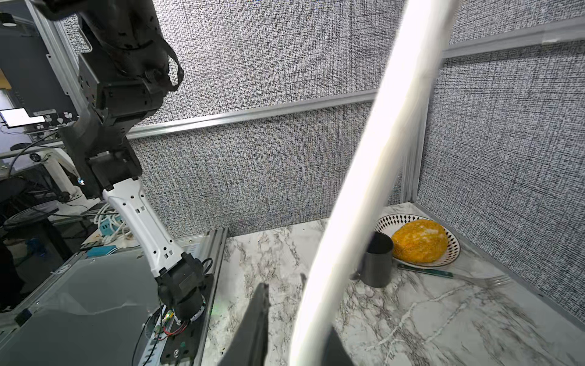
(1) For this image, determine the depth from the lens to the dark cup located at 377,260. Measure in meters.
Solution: 0.463m.
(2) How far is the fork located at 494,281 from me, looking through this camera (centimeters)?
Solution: It's 47.0cm away.
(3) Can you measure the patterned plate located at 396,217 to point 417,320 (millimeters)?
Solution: ~305mm
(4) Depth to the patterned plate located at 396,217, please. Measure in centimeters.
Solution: The depth is 66.9cm.
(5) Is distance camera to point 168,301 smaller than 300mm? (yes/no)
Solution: no
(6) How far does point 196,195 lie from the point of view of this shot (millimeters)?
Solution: 735mm or so.
